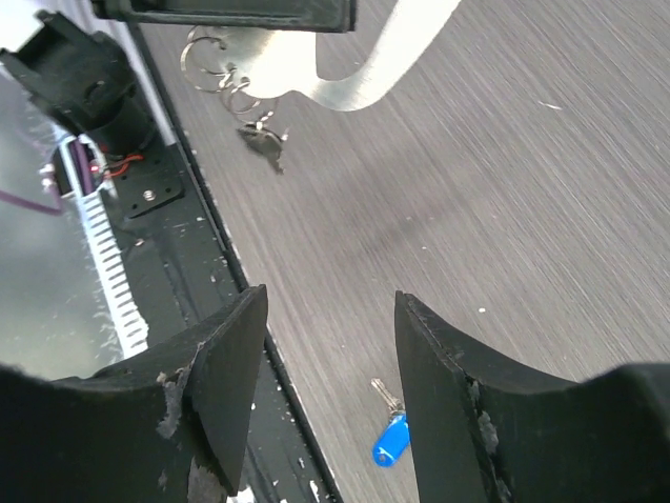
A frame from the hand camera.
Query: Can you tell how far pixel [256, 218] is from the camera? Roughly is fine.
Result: Judging by eye, pixel [256, 218] is 43 cm from the camera.
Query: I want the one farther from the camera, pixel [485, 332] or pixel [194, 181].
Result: From the camera's viewpoint, the farther of pixel [485, 332] and pixel [194, 181] is pixel [194, 181].
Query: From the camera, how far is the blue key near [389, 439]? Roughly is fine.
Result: The blue key near [389, 439] appears at a camera distance of 36 cm.
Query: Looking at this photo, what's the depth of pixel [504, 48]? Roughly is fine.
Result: The estimated depth of pixel [504, 48] from the camera is 47 cm.
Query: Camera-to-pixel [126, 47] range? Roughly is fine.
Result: From the viewpoint of this photo, pixel [126, 47] is 52 cm away.
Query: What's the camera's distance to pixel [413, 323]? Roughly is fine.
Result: The photo places pixel [413, 323] at a depth of 11 cm.
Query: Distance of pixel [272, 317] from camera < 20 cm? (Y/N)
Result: N
